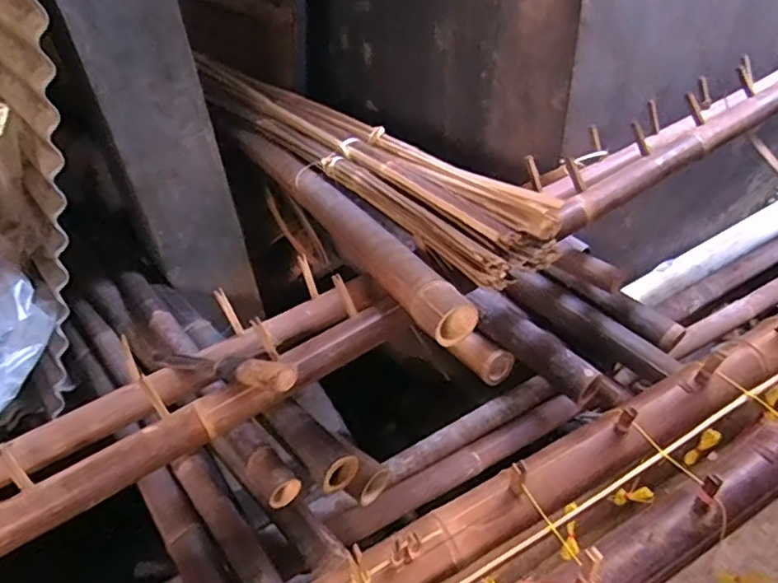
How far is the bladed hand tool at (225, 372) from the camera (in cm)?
88.8
